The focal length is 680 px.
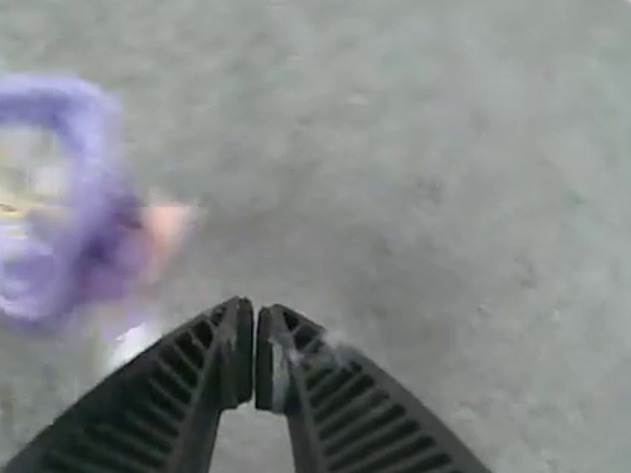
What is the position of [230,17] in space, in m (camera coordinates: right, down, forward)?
(-0.042, -0.108, 0.331)

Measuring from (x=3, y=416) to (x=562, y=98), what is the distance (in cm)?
34.1

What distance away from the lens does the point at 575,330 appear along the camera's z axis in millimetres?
384

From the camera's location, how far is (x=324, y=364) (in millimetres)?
113

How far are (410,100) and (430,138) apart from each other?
23mm

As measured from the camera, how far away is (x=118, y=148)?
0.298 m

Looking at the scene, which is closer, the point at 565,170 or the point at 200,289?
the point at 200,289

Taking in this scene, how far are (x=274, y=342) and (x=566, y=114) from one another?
0.347 meters

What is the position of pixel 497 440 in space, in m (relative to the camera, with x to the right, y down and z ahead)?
(0.092, 0.103, 0.351)

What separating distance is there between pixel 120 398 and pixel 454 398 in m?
0.271

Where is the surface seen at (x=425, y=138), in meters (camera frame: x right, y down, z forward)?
(0.059, -0.053, 0.365)

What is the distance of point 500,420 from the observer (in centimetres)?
35.3

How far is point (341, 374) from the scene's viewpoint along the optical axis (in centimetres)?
11.1

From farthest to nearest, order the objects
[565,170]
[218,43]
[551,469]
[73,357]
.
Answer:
[565,170] → [551,469] → [218,43] → [73,357]

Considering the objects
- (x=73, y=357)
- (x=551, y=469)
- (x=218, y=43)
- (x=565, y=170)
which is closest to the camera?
(x=73, y=357)

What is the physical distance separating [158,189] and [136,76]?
0.053 metres

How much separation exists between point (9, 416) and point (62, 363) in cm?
2.6

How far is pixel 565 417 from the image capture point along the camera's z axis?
0.370 meters

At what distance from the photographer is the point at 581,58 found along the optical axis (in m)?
0.424

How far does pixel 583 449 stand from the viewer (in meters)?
0.371

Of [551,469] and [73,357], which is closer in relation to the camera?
[73,357]

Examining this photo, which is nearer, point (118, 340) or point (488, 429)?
point (118, 340)

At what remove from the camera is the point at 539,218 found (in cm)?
38.7
